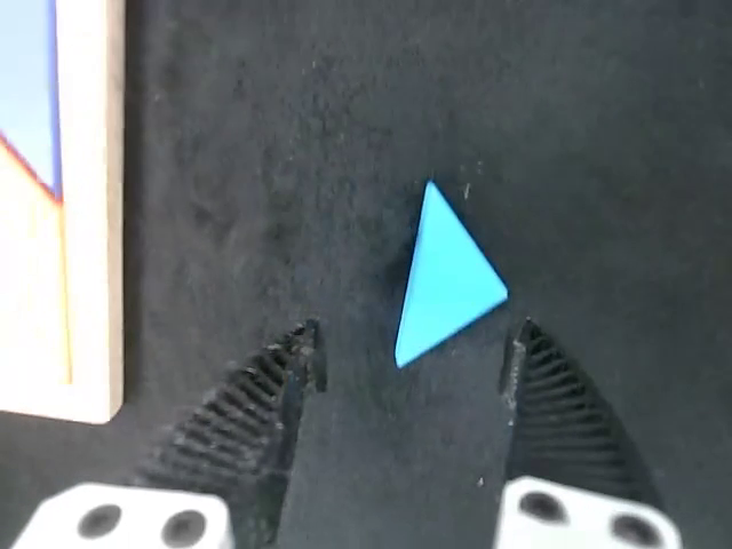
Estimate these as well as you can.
point-to-point distance the spot at pixel column 582, row 237–the spot at pixel column 245, row 464 (meters)	0.10
the spot at pixel column 693, row 103 depth from viewpoint (meters)	0.12
camera depth of the spot at pixel column 582, row 237 (meters)	0.14
